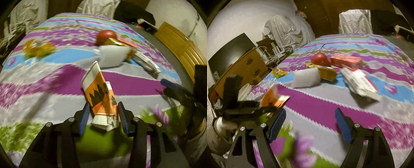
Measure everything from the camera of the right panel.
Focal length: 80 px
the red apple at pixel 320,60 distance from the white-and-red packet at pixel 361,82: 6.5 in
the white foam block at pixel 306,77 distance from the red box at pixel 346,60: 6.0 in
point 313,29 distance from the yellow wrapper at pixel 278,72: 101.1 in
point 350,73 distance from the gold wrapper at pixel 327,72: 2.5 in
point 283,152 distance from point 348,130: 5.2 in
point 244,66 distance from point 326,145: 44.6 in
